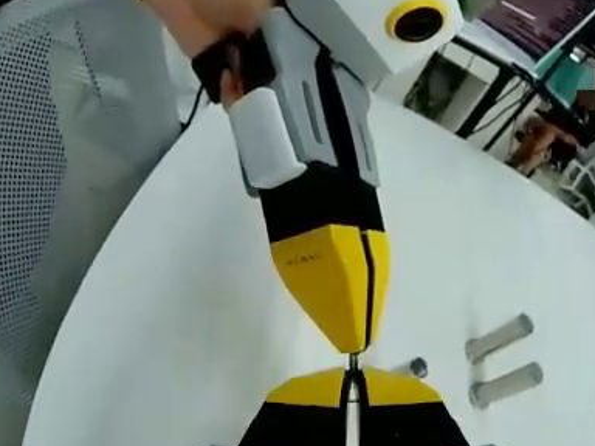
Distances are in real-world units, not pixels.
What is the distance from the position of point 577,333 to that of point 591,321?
77 mm

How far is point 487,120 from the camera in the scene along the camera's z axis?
1.715 m

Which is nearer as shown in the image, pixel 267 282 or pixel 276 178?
pixel 276 178

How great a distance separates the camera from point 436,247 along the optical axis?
0.321m

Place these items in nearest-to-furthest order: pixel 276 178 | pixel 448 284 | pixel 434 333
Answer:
pixel 276 178 → pixel 434 333 → pixel 448 284

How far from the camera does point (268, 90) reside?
0.100 meters

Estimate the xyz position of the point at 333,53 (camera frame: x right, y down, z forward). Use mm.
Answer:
(15, -76, 133)

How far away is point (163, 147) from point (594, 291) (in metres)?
0.690

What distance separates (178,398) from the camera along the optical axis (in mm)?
165

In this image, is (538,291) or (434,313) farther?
(538,291)

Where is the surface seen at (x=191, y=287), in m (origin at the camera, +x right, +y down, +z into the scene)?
(-0.073, 0.043, 0.214)

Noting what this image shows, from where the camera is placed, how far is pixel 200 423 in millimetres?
160

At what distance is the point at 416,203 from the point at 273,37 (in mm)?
293

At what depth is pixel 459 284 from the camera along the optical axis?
298 mm

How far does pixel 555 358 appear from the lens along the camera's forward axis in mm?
273

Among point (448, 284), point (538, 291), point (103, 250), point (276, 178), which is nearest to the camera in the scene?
point (276, 178)

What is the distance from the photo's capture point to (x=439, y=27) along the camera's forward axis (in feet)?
0.376

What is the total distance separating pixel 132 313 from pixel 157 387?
5.0cm

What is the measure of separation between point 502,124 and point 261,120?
1.904 m

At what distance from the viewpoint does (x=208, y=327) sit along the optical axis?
0.659 feet

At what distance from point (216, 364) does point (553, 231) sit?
582 millimetres

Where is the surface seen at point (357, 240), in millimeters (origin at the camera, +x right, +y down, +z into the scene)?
(20, 6, 110)

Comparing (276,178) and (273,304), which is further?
(273,304)
